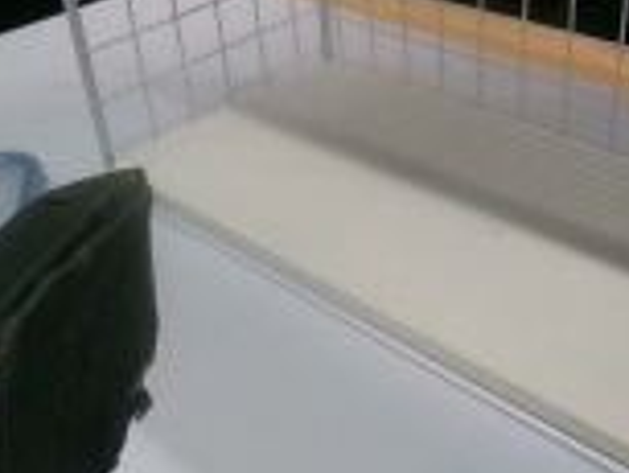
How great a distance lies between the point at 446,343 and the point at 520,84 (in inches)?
8.41

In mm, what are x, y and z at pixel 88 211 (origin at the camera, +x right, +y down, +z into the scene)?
(-21, -2, 86)

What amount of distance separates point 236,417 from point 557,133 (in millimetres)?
217

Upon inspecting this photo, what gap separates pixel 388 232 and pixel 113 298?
293mm

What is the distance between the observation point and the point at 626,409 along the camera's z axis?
28.2 centimetres

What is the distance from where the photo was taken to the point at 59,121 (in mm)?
519

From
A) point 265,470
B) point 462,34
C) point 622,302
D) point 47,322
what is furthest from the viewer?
point 462,34

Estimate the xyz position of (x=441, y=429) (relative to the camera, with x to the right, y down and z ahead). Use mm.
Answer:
(44, 65, 302)

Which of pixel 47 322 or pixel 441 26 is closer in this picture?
pixel 47 322

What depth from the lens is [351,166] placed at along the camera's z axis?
42.1 cm

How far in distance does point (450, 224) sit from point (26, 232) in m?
0.304

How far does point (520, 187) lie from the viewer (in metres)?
0.395

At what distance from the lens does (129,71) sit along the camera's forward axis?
568 millimetres

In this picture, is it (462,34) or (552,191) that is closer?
(552,191)

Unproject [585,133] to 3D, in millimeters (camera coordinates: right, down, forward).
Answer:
(134, -51, 428)

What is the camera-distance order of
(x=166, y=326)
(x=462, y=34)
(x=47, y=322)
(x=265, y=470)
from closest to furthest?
1. (x=47, y=322)
2. (x=265, y=470)
3. (x=166, y=326)
4. (x=462, y=34)

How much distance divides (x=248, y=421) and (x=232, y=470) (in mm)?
22

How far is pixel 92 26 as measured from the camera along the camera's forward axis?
64.4 centimetres

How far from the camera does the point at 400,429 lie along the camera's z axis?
11.97 inches

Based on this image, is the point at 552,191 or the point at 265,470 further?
the point at 552,191

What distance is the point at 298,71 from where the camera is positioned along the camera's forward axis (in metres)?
0.512

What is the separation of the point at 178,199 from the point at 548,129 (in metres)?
0.182

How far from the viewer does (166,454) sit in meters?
0.306
